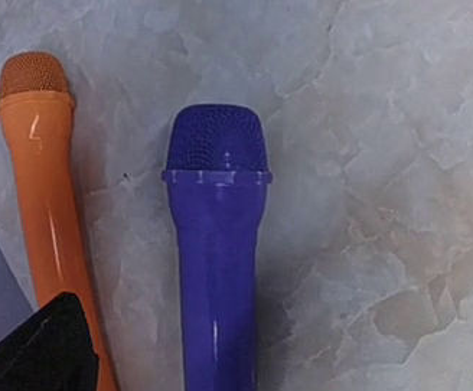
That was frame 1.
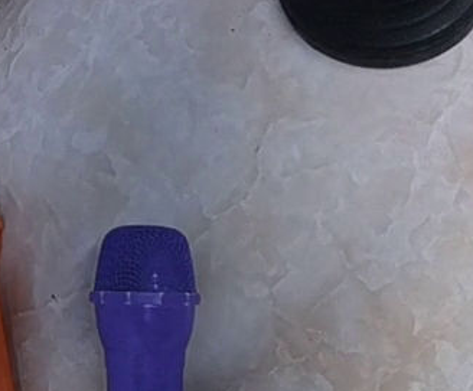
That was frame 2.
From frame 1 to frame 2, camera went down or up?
up

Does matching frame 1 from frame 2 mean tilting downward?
yes

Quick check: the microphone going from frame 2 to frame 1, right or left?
right

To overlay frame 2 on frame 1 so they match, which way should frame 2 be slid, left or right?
right

